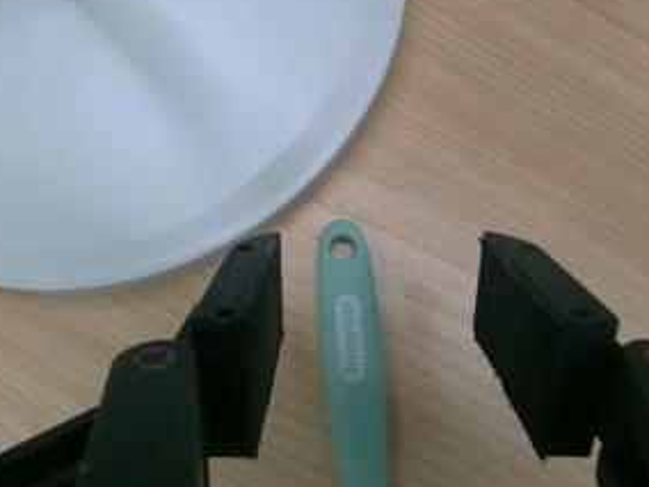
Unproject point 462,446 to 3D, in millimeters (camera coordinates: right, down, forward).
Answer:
(40, 58, 141)

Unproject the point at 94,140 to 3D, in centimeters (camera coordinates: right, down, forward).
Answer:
(-7.0, -3.1, 15.3)

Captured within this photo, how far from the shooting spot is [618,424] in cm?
6.7

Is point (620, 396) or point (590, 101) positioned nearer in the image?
point (620, 396)

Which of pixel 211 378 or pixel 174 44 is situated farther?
pixel 174 44

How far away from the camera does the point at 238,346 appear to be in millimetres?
73

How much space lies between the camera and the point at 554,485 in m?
0.138

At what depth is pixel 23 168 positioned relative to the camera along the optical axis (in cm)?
15.3

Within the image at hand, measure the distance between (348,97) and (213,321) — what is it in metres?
0.097

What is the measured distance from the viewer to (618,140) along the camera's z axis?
0.505ft

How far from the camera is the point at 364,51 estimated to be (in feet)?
0.498

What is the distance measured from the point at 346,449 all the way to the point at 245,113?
102 mm

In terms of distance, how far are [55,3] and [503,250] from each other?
0.522 ft

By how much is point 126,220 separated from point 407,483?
111 mm

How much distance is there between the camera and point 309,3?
0.511ft

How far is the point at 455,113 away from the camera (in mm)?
158

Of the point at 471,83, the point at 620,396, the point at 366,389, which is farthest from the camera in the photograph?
the point at 471,83

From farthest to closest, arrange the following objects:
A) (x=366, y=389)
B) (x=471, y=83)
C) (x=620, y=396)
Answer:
(x=471, y=83) → (x=366, y=389) → (x=620, y=396)

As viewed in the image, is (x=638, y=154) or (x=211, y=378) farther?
(x=638, y=154)

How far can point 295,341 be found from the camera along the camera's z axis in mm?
149

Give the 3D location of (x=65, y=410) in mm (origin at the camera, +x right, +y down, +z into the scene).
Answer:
(-77, 49, 149)

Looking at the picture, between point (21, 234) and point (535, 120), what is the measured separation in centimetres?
16.2

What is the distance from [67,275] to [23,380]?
0.118ft
